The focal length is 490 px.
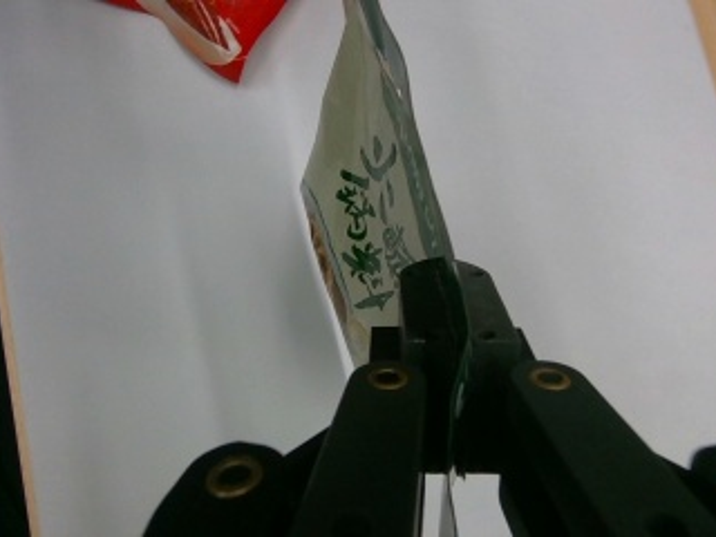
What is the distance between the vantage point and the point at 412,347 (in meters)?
0.082

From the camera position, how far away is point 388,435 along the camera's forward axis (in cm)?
6.0

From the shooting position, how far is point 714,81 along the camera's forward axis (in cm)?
39.2

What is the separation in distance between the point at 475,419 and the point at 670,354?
31.2 centimetres

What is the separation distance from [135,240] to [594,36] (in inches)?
13.66

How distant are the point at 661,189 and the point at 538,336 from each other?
0.506 ft

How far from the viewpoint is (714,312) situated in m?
0.331

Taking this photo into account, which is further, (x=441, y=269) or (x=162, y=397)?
(x=162, y=397)

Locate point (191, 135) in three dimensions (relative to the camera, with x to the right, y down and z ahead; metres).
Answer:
(-0.093, -0.075, 0.283)

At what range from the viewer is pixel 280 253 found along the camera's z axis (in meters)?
0.281

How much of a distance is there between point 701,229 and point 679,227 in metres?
0.020

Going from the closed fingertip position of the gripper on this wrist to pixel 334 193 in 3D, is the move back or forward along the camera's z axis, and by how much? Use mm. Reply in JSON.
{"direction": "forward", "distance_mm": 55}

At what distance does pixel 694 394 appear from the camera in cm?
31.7

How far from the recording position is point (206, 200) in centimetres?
27.9

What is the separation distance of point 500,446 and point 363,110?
8.6 cm

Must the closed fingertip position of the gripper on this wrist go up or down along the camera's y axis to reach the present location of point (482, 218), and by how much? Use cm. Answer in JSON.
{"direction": "up", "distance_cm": 3.9}

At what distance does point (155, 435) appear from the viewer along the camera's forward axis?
0.835ft

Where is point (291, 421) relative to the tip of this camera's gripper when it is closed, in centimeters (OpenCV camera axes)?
(-5.4, 7.7, 15.6)

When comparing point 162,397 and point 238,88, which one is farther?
point 238,88

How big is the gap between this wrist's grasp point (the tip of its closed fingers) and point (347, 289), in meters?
0.066

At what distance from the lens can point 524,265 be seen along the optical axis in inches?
12.17

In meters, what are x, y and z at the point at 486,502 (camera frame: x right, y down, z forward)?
(0.076, 0.138, 0.280)

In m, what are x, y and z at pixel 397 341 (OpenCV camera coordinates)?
(0.008, 0.014, 0.091)

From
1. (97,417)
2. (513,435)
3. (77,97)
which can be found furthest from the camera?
(77,97)

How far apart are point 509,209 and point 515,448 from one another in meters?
0.264

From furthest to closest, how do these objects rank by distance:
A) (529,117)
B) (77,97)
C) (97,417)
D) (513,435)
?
(529,117) > (77,97) > (97,417) > (513,435)

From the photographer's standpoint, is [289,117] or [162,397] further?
[289,117]
